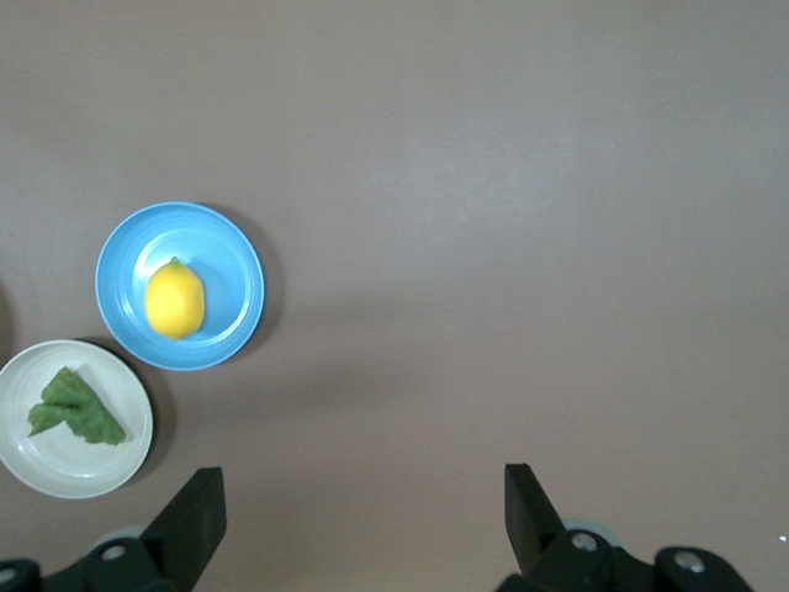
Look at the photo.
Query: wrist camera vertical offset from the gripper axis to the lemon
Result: 16 millimeters up
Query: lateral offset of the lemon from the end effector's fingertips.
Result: 226 millimeters left
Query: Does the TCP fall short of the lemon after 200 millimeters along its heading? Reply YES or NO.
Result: YES
